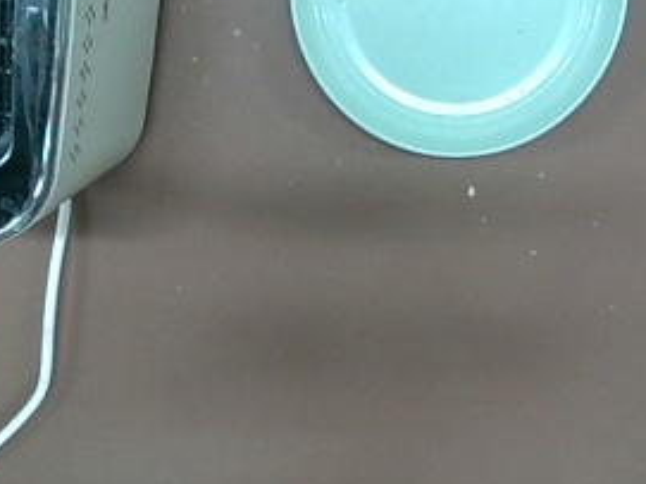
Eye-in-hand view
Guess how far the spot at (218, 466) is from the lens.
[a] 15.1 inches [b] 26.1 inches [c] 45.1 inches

[b] 26.1 inches

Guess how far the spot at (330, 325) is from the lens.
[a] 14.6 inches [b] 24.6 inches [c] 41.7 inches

[b] 24.6 inches

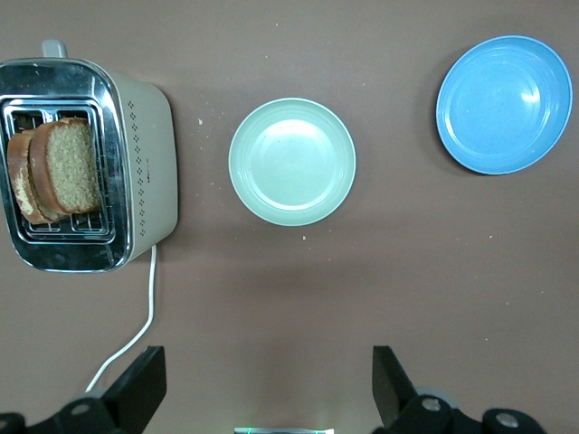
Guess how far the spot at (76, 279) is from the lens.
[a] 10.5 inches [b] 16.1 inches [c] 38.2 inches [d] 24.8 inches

[d] 24.8 inches

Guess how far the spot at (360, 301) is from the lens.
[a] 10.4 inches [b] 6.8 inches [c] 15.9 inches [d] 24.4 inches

[d] 24.4 inches

